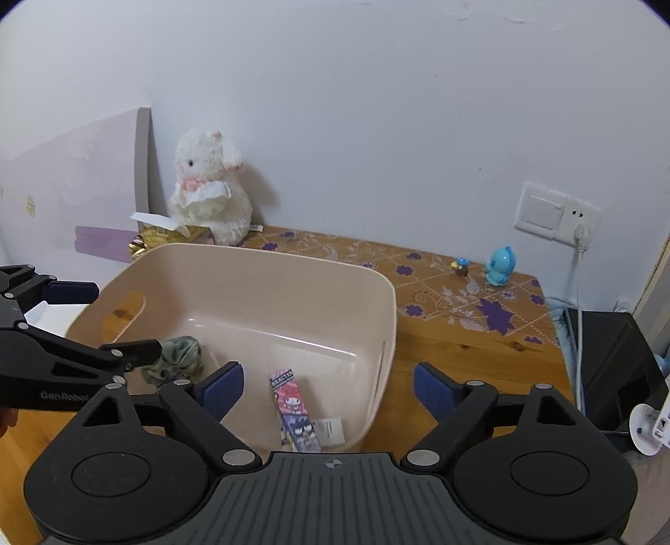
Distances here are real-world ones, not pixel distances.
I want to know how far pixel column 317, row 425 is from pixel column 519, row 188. 48.9 cm
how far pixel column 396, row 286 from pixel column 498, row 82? 38.3 cm
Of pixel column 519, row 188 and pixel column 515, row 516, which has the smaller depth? pixel column 515, row 516
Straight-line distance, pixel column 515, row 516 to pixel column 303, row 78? 58.4 cm
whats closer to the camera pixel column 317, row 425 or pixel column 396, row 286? pixel column 317, row 425
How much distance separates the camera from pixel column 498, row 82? 35.8 cm
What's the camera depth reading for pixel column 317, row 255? 55.4 cm
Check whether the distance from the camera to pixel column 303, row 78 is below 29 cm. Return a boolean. false
